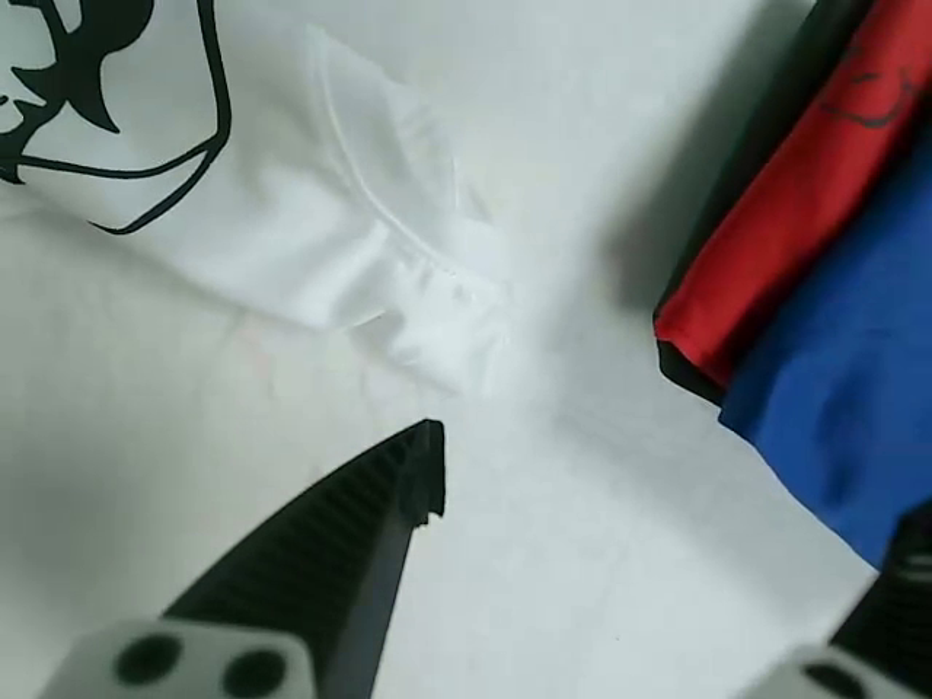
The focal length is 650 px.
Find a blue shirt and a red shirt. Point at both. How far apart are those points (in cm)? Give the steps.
Blue shirt: pixel (852, 393), depth ≈ 18.9 cm
Red shirt: pixel (787, 220), depth ≈ 19.9 cm
Gap in the image plane ≈ 5.3 cm
Depth gap = 19.9 − 18.9 = 1.0 cm
Distance = √(gap in the image plane² + depth gap²) = √(5.3² + 1.0²) = 5.4 cm
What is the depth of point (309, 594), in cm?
8.8
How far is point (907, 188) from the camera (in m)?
0.192
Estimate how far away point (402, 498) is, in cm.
11.4
